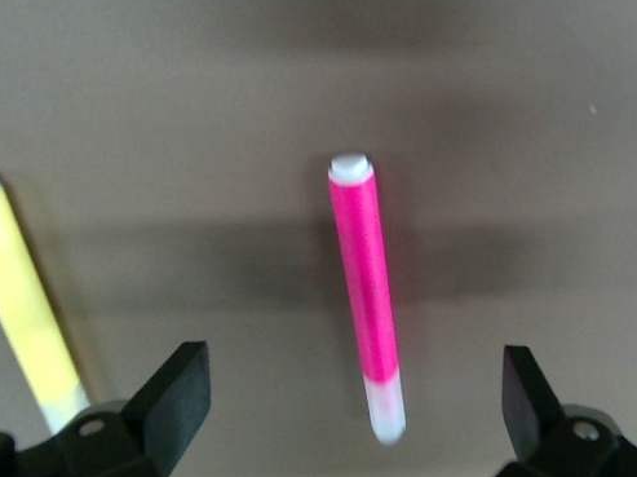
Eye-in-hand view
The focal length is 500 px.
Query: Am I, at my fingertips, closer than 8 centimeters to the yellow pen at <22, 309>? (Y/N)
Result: N
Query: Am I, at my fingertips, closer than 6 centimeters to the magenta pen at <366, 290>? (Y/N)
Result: Y
